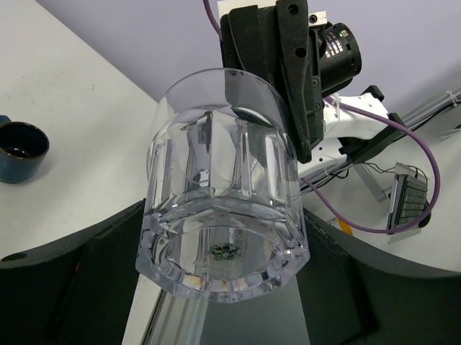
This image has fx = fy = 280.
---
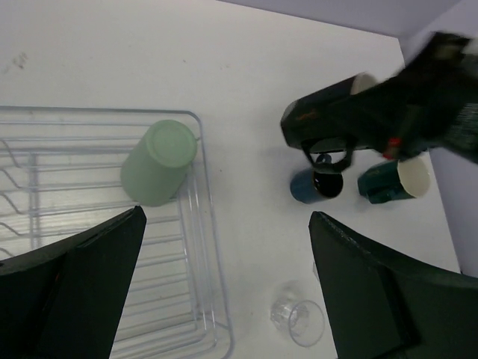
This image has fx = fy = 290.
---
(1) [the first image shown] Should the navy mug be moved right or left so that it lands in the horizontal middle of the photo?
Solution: Right
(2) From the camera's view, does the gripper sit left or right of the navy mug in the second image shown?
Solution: Left
